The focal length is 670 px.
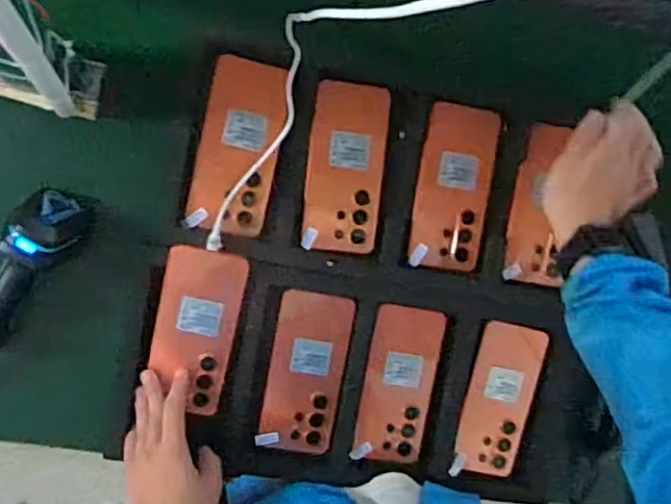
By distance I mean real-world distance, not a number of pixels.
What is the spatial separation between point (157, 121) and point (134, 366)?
0.249m

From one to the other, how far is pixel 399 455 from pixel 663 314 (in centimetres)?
32.3

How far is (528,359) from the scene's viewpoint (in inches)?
29.78

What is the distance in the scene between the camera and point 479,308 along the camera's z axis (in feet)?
2.449

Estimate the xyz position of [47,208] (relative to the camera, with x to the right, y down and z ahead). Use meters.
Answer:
(-0.269, -0.041, 0.613)

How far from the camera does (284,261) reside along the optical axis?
69.0cm

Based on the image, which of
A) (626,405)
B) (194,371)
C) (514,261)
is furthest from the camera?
(514,261)

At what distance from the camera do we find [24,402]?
0.648 m

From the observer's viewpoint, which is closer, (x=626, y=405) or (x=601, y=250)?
(x=626, y=405)

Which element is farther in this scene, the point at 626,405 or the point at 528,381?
the point at 528,381

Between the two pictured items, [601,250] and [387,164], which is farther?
[387,164]

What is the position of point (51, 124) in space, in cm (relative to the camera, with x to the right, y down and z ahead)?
(-28.8, -12.9, 67.1)

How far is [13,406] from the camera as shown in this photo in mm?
652

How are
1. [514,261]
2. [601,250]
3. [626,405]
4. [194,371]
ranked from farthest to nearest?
[514,261], [194,371], [601,250], [626,405]

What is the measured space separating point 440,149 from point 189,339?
0.332 metres

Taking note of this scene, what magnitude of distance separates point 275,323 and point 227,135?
0.200 meters

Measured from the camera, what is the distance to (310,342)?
710 millimetres

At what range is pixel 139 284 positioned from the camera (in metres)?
0.662

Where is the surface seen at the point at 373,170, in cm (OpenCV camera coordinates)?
(3.9, -8.5, 71.9)

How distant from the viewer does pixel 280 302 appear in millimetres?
694

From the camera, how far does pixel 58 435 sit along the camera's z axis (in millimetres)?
657

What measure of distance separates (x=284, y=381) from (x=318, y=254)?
139 mm

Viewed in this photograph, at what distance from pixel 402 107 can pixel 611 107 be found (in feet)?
0.666
